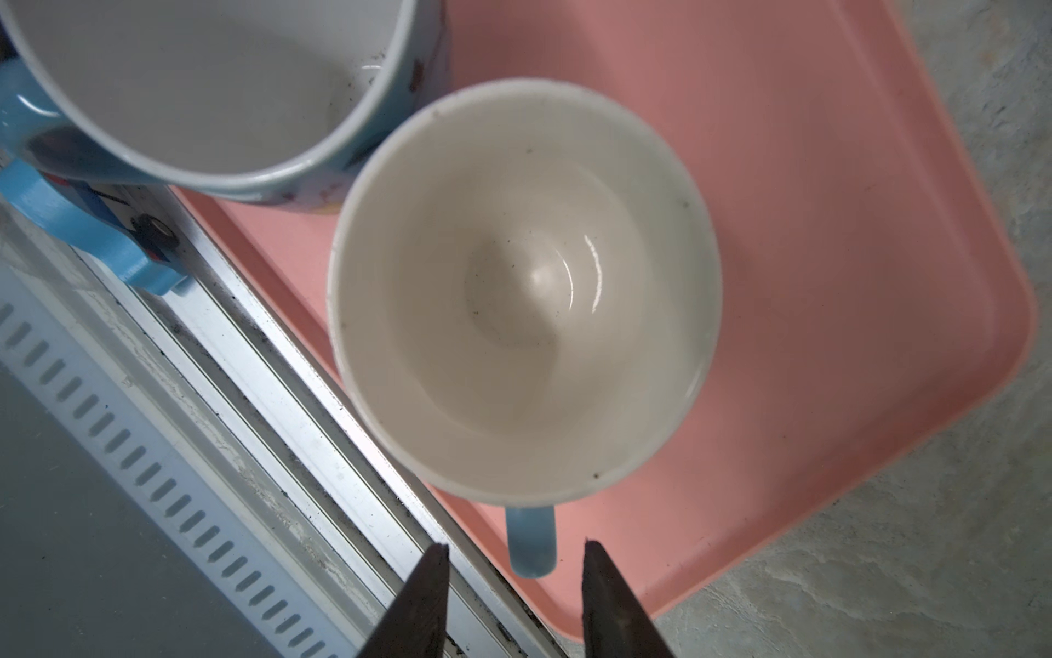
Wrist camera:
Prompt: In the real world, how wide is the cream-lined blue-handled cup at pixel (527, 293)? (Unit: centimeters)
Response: 8.5 cm

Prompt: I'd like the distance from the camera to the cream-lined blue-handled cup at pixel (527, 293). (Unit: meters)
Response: 0.171 m

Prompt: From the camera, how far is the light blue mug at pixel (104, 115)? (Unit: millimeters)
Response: 76 mm

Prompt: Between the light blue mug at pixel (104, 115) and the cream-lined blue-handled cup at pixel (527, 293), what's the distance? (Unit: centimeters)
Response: 13.4 cm

